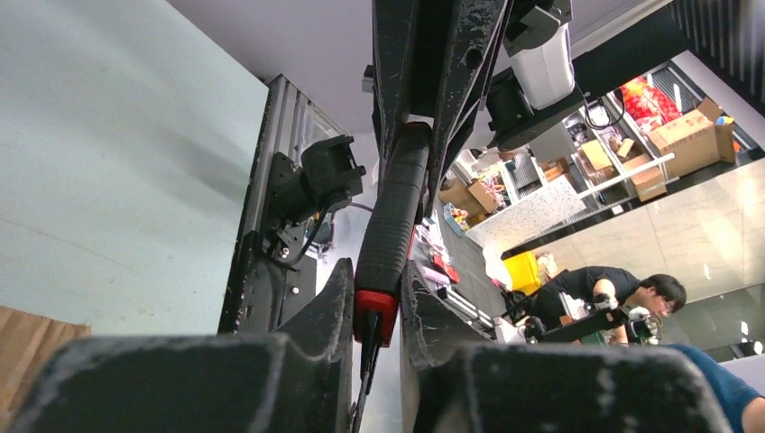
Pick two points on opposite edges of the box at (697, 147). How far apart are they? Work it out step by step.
True size: about 54.9 cm
Endpoints: (682, 116), (707, 165)
Size in pixels = sqrt((707 - 682)^2 + (165 - 116)^2) = 55 px
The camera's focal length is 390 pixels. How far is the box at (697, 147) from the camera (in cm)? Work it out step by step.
Distance from the camera = focal length * true size / size in pixels = 390 * 54.9 / 55 = 389.3 cm
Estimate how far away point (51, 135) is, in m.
0.367
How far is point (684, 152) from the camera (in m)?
3.652
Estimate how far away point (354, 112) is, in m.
0.843
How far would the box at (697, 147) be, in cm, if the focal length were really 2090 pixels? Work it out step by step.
Distance from the camera = focal length * true size / size in pixels = 2090 * 54.9 / 55 = 2086.2 cm
